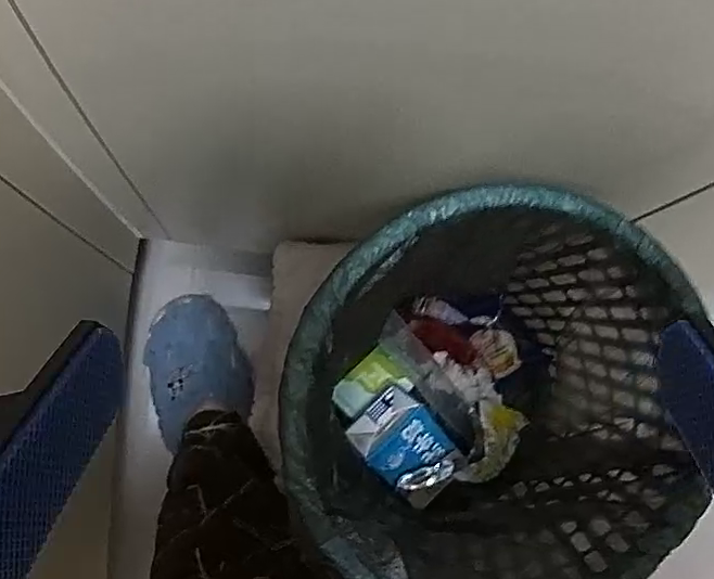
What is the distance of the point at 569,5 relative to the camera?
0.201 metres

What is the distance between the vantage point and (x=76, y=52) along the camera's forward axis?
0.273 metres

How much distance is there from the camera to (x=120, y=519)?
0.774m

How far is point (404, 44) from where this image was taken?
0.242 meters

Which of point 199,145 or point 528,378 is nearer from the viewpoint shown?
point 199,145

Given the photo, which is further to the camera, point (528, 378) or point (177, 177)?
point (528, 378)

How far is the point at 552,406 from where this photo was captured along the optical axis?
55.4 centimetres

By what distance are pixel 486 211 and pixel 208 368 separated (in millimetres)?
485

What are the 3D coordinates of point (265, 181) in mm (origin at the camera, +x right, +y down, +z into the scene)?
(-65, -75, 463)

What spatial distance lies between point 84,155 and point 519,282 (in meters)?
0.345

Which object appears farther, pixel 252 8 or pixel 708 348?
pixel 252 8

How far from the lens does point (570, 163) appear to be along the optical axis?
0.359m

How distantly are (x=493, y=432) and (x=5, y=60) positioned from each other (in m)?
0.479

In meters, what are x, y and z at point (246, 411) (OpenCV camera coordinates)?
(-0.131, 0.150, 0.791)

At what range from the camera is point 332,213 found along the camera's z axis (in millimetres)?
534

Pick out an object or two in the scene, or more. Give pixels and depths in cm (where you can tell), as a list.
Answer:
- blue carton (400,428): 54.4 cm
- mesh trash bin (596,542)
- cabinet doors (395,43): 24.3 cm

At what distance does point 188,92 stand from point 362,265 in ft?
0.434

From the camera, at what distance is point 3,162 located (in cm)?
34.9
